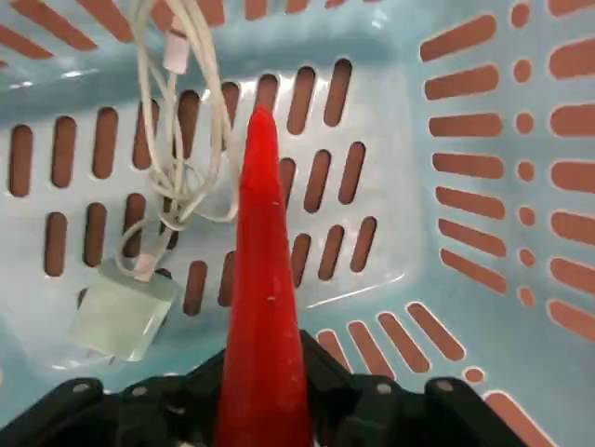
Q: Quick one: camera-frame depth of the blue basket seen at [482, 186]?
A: I'd estimate 17.0 cm.
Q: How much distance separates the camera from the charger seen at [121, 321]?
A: I'd say 19.0 cm.
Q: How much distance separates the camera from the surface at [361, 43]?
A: 19.8 cm or so.
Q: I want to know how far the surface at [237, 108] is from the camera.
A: 19.8 cm or so.
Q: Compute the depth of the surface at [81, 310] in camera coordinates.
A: 18.8 cm from the camera.
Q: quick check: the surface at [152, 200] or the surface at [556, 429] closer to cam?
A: The surface at [556, 429], I think.
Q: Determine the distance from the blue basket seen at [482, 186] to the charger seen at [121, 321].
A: The distance is about 19.6 cm.
